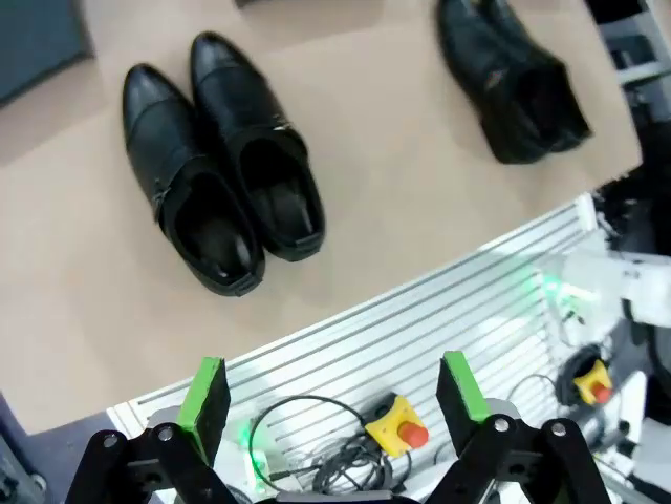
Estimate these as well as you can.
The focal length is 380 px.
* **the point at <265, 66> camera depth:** 40.4 cm
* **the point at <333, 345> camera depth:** 59.3 cm
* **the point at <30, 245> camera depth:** 34.2 cm
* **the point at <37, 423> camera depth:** 35.0 cm
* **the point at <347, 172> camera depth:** 43.8 cm
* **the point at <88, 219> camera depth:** 36.2 cm
